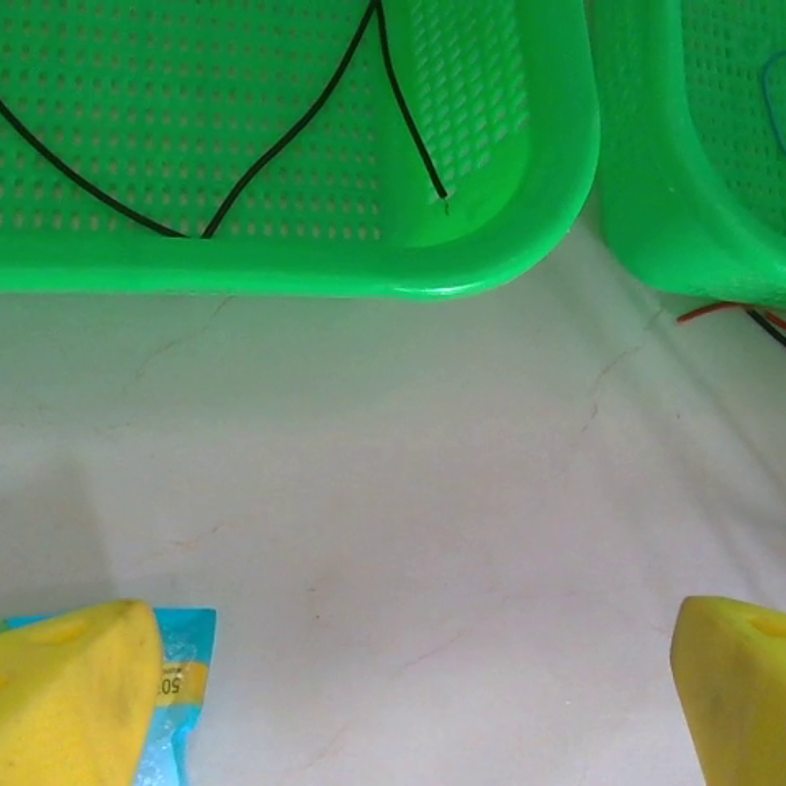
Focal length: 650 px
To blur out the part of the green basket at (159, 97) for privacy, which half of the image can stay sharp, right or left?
Right.
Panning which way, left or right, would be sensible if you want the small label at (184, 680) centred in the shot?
Left.
